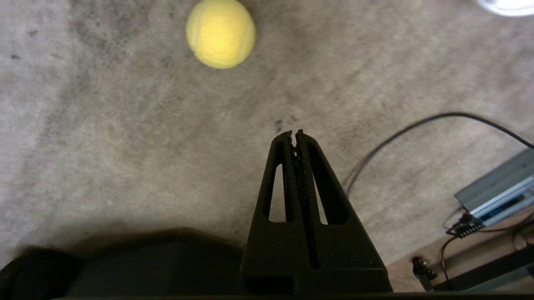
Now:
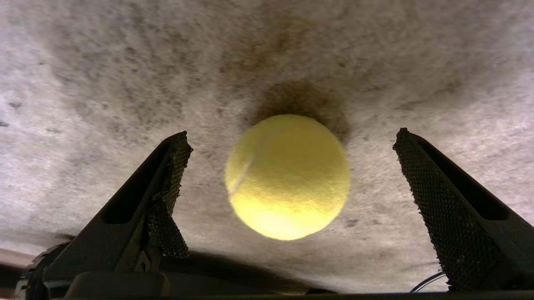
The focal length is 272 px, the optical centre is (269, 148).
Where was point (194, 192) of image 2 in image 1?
[159, 116]
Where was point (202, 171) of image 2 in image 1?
[164, 85]
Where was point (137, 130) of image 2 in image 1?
[118, 45]
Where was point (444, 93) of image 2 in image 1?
out of view
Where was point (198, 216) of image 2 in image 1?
[164, 155]
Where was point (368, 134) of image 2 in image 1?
[256, 19]
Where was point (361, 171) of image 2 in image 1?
[264, 57]
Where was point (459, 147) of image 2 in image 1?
[306, 22]
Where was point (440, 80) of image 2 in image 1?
out of view
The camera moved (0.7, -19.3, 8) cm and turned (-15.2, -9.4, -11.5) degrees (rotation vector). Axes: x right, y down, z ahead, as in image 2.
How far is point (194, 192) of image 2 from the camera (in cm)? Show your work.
Same point in image 1: (159, 116)
Lens distortion: small
Corrected for the turn = (159, 116) rotated by (15.2, 9.4, 11.5) degrees = (218, 24)
Shift in y = 24 - 192 = -168 px
Pixels from centre = 24 - 148 = -124 px
Depth = (focal length × move down - pixels from centre × move ahead) / shift = (272 × (-19.3) - (-124) × 8) / (-168) = (-5249.6 - (-992)) / (-168) = -4257.6 / (-168) = 25.3 cm
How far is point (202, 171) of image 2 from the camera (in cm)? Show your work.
Same point in image 1: (164, 85)
Lens distortion: small
Corrected for the turn = (164, 85) rotated by (15.2, 9.4, 11.5) degrees = (227, -10)
Shift in y = -10 - 171 = -181 px
Pixels from centre = -10 - 148 = -158 px
Depth = (focal length × move down - pixels from centre × move ahead) / shift = (272 × (-19.3) - (-158) × 8) / (-181) = (-5249.6 - (-1264)) / (-181) = -3985.6 / (-181) = 22.0 cm
